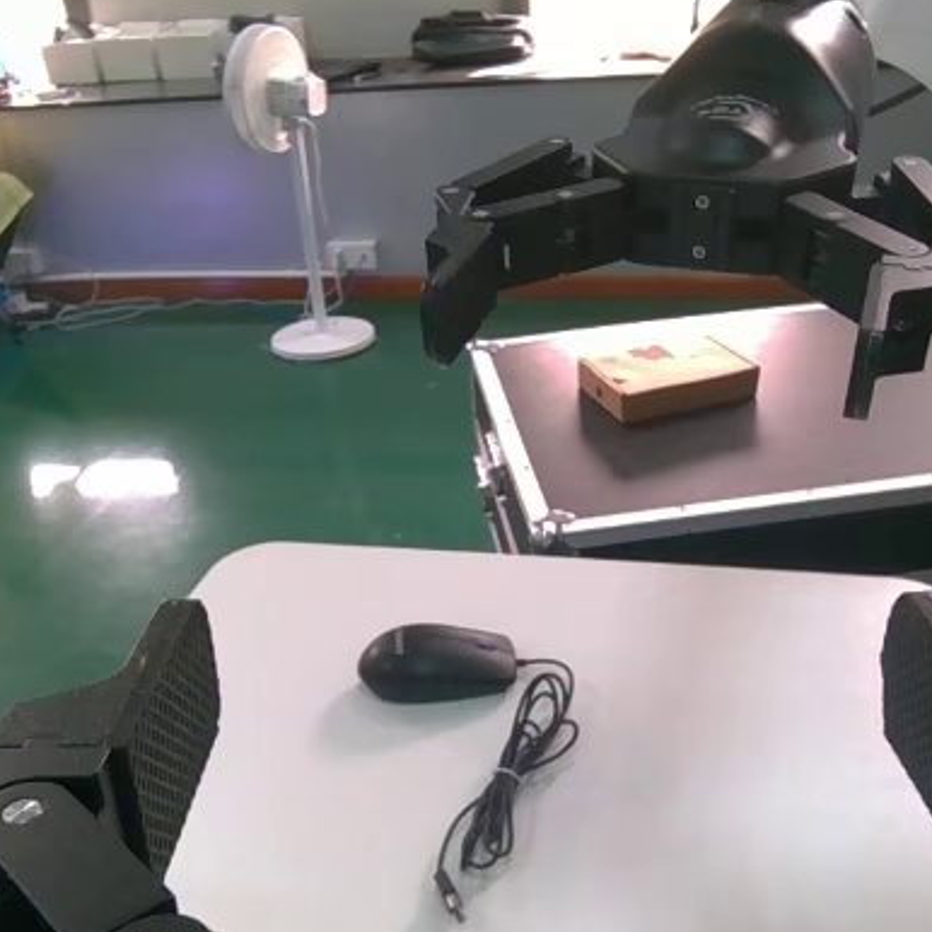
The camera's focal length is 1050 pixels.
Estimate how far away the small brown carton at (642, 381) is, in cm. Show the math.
Actual size ≈ 27.1 cm
Endpoints: (583, 394), (751, 360)
Apparent size = √((751 - 583)² + (394 - 360)²) = 171 px
Depth = focal length · actual size / apparent size = 1050 · 27.1 / 171 = 166.4 cm
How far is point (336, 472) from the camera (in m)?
2.77
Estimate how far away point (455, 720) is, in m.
0.70
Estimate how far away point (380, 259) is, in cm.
349.0
